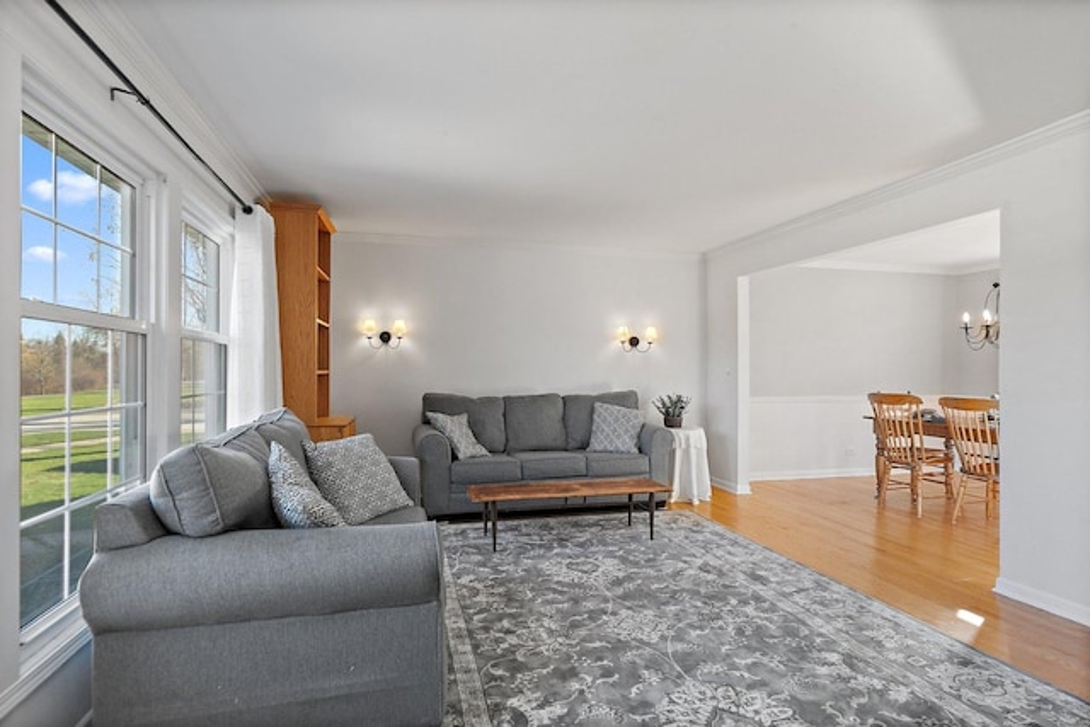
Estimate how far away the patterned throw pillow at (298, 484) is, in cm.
215.0
